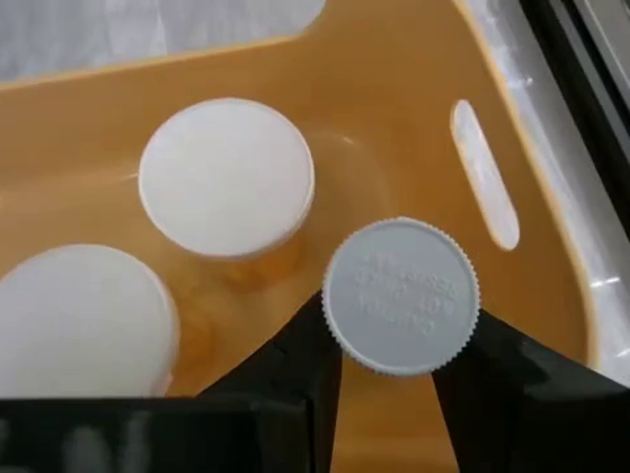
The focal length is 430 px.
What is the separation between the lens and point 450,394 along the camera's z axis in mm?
89

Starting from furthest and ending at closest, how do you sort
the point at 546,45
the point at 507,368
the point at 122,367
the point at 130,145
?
the point at 546,45, the point at 130,145, the point at 122,367, the point at 507,368

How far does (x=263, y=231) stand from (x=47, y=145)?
0.102 m

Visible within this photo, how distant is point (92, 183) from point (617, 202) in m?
0.221

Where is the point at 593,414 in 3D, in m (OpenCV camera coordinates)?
(0.031, 0.020, 0.044)

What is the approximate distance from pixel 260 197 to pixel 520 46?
0.173 metres

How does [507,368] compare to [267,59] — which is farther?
[267,59]

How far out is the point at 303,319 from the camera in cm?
8.5

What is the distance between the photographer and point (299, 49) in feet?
0.467

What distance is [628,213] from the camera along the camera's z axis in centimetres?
17.5

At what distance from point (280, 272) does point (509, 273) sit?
0.082m

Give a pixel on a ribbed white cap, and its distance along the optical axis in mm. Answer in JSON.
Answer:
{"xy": [400, 296], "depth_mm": 69}

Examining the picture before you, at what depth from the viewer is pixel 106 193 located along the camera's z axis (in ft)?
0.571

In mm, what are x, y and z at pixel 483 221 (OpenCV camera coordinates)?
(48, -4, 117)

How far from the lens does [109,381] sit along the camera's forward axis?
3.70 inches

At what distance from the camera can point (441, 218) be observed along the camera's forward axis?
14.0cm

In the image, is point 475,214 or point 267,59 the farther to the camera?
point 267,59

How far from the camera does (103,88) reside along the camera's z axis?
0.463 feet
